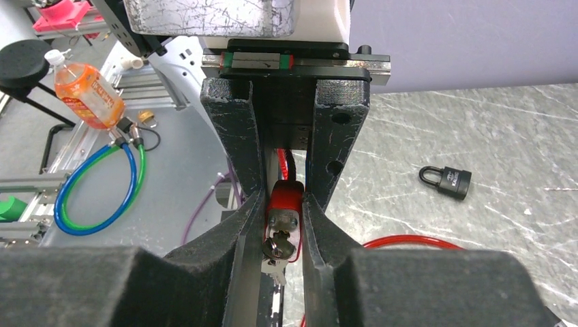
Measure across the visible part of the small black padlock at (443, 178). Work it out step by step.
Physical size ≈ 5.1 cm
Edges: (440, 192), (447, 167)
Apparent size = √((447 - 440)² + (192 - 167)²) = 26 px
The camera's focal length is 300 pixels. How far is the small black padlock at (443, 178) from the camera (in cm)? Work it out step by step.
Depth = focal length · physical size / apparent size = 300 · 5.1 / 26 = 58.8 cm
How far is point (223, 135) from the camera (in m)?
0.135
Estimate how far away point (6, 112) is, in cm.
223.6
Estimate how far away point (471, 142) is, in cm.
62.3
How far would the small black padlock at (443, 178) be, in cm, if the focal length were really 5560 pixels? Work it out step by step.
Depth = focal length · physical size / apparent size = 5560 · 5.1 / 26 = 1090.6 cm
